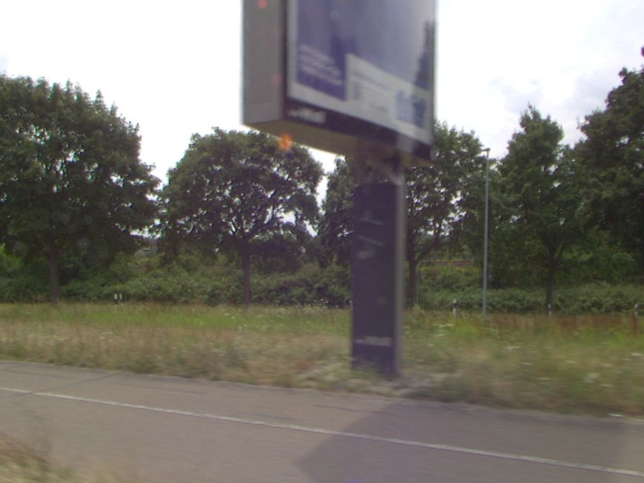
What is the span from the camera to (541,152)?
49.6 meters

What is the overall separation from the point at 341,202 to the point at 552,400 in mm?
37545

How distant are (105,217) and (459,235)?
23.3 m

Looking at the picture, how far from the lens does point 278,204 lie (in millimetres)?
38303

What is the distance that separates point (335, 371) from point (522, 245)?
4242 centimetres

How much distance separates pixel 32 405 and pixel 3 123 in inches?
1186

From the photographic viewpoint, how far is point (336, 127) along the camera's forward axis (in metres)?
6.81

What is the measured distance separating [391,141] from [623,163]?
27044mm

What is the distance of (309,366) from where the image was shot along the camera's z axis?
356 inches

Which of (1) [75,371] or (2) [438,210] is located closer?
(1) [75,371]

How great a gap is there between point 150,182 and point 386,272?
105 feet

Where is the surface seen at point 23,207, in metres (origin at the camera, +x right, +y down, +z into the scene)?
(-15.34, -1.67, 34.81)

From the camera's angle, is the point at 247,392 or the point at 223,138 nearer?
the point at 247,392

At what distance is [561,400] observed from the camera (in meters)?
6.35

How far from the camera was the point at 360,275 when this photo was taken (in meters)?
8.36

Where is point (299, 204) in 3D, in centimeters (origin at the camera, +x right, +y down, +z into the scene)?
(-132, -197, 3831)

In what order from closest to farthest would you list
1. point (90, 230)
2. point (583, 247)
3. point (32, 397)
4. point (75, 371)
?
point (32, 397) → point (75, 371) → point (90, 230) → point (583, 247)

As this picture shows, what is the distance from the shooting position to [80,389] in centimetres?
774

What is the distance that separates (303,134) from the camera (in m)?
6.73

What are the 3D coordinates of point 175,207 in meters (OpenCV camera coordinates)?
(-8.19, -1.81, 38.10)

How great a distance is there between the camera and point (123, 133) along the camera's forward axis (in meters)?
36.4

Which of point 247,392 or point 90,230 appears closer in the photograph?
point 247,392

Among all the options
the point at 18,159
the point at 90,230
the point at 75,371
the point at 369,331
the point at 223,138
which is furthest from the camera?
the point at 223,138
